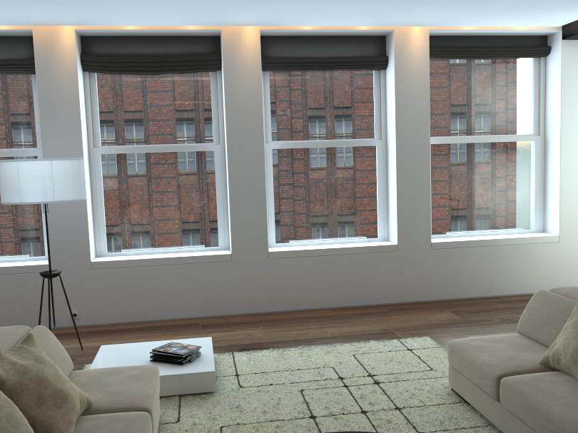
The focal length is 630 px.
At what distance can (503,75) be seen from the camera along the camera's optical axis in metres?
7.43

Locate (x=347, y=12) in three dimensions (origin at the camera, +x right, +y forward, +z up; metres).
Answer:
(0.55, 5.93, 1.90)

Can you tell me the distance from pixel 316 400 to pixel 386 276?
2.98m

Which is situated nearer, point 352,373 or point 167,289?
point 352,373

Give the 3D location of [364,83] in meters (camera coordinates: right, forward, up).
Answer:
(0.85, 7.20, 1.51)

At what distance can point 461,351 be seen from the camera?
4.12m

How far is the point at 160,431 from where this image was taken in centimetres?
386

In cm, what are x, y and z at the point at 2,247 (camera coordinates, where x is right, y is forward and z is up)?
(-302, 673, -32)

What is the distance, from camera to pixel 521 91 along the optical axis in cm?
749

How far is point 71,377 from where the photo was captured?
3.82 m

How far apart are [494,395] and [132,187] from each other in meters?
4.54

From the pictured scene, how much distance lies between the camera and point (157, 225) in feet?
22.8

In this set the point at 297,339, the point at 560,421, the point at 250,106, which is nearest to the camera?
the point at 560,421

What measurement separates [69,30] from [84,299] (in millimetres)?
2715

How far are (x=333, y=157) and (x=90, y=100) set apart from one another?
2.69 m

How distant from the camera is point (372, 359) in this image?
5092 millimetres

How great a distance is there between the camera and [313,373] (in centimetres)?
481

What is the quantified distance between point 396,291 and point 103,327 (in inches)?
125

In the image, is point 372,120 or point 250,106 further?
point 372,120

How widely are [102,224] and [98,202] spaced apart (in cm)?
24

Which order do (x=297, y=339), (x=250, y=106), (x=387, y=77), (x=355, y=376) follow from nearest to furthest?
(x=355, y=376) < (x=297, y=339) < (x=250, y=106) < (x=387, y=77)

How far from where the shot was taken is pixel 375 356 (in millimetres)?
5174

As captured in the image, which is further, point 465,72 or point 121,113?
point 465,72
